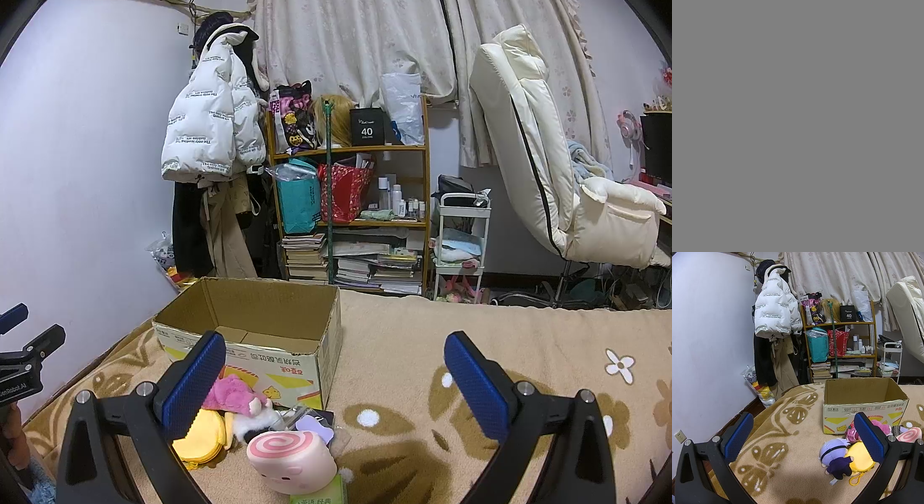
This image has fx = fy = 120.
the surface at (880, 360) distance from lens ... 40.0in
depth to the surface at (860, 469) ... 6.9in
depth to the patterned blanket located at (786, 446) ... 12.1in
range to the surface at (717, 380) ... 34.8in
range to the surface at (866, 332) ... 44.4in
the surface at (808, 361) camera depth ... 47.3in
the patterned blanket located at (786, 446) to the surface at (866, 332) straight line ... 53.3in
viewer distance to the surface at (782, 466) ... 9.6in
